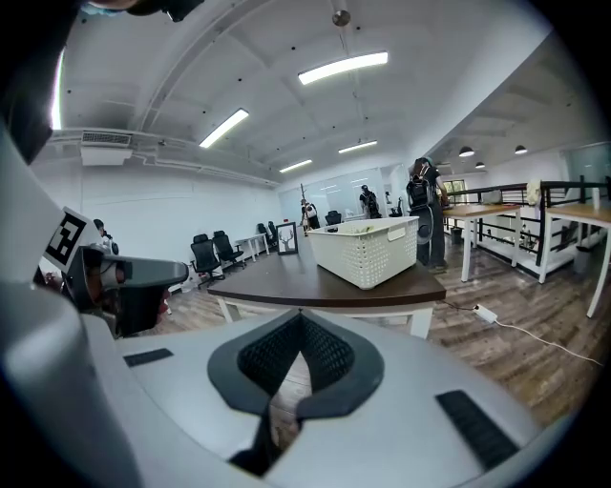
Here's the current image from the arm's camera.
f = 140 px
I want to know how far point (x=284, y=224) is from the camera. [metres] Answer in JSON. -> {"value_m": 0.978}
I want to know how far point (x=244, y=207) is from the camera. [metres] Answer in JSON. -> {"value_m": 4.821}
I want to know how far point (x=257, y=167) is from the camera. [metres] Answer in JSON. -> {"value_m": 5.081}
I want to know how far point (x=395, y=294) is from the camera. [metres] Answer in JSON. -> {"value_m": 0.280}
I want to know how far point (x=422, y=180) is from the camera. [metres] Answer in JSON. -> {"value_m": 1.373}
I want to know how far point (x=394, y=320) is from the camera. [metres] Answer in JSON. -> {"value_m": 0.976}
